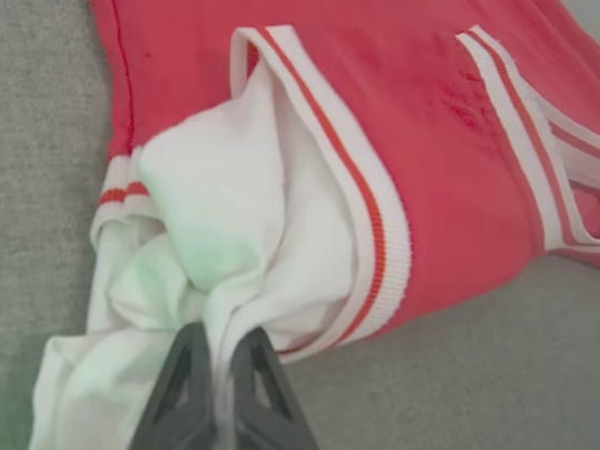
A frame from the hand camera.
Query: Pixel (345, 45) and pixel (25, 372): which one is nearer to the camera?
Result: pixel (25, 372)
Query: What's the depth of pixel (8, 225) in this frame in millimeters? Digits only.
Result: 109
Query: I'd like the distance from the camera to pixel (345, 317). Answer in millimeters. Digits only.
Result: 110
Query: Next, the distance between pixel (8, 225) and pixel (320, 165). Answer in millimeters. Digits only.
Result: 69
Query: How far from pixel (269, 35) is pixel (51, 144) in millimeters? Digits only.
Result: 59
